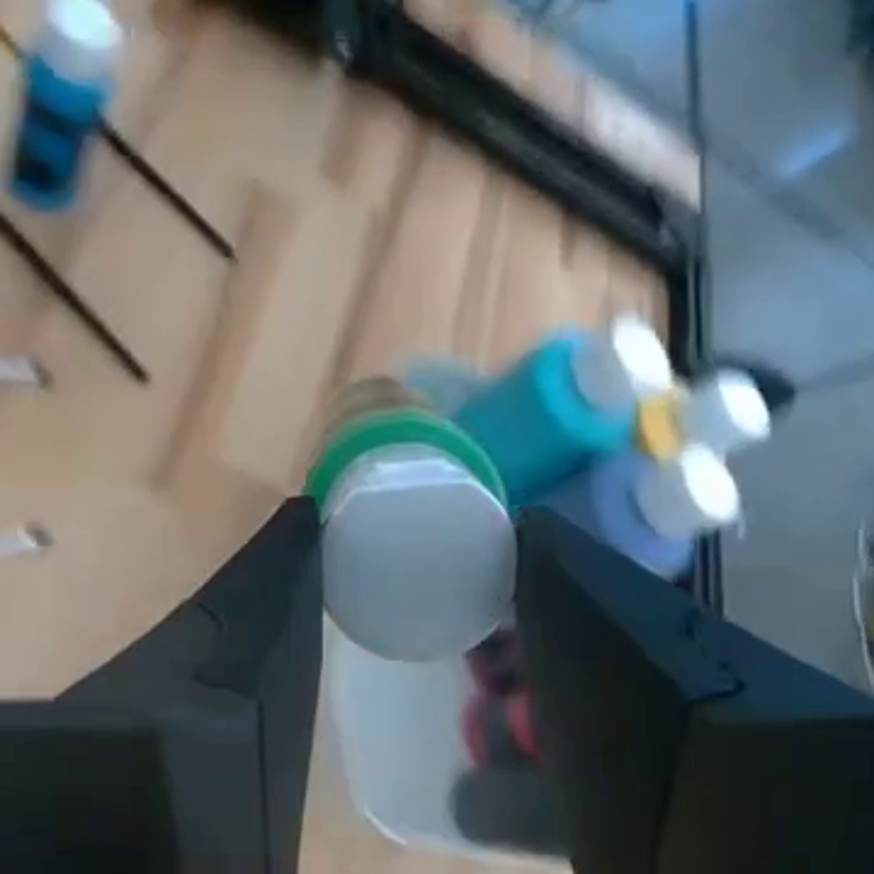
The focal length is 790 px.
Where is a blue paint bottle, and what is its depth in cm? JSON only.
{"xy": [69, 71], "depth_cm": 30.8}
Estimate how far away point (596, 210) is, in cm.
58.1
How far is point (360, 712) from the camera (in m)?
0.352
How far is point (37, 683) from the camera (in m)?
0.295
